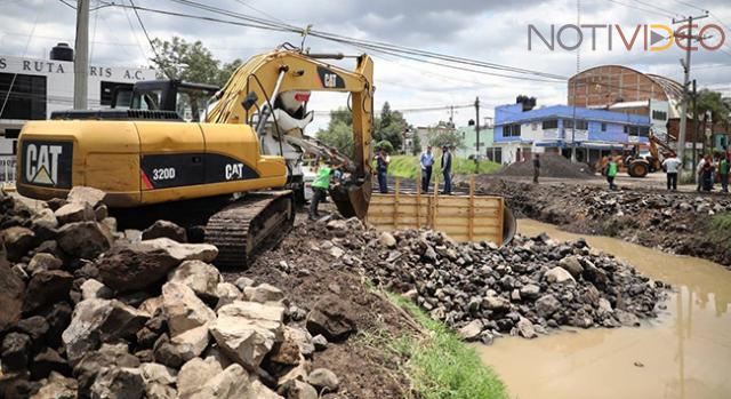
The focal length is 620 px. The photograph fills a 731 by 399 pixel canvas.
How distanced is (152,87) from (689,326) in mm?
8650

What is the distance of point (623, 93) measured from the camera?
64.1 meters

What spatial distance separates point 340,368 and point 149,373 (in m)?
1.41

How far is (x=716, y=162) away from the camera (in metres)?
26.3

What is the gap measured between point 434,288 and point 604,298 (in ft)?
9.82

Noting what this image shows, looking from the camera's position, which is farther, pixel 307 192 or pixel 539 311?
pixel 307 192

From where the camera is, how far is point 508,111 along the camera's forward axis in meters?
54.5

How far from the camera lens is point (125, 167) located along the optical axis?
18.5 ft

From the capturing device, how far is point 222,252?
18.5ft

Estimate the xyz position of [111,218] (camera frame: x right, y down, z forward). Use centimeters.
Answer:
(-220, 17, 533)

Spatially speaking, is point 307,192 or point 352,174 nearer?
point 352,174

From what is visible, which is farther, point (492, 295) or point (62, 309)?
point (492, 295)

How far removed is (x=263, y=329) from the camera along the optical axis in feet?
12.9

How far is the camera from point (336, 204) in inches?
451

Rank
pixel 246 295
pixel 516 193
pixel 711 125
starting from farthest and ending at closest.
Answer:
pixel 711 125 → pixel 516 193 → pixel 246 295

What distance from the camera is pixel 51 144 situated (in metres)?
5.71

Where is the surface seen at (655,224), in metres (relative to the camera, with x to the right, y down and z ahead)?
(8.21, 0.71, 17.47)

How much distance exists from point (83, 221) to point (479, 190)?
21328 millimetres

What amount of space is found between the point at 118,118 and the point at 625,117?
171 ft

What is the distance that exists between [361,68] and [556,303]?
525 cm

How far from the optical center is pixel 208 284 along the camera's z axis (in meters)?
4.40

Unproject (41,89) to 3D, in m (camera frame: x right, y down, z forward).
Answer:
(-15.17, -5.14, 28.86)

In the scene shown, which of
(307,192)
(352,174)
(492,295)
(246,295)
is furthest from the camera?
(307,192)
